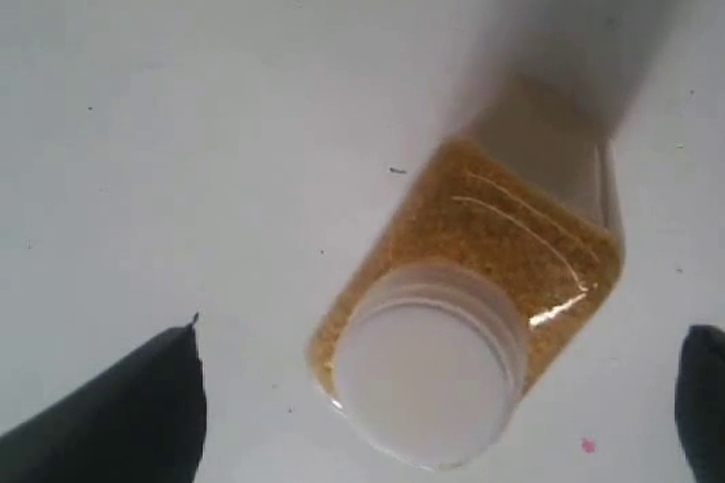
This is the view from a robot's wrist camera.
distance from camera to the bottle: 6 inches
left or right the bottle: right
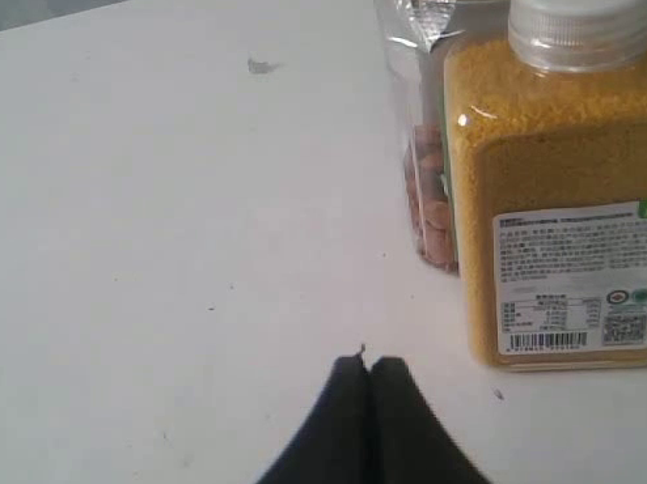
distance from camera to the yellow grain bottle: 7 inches
left or right the yellow grain bottle: right
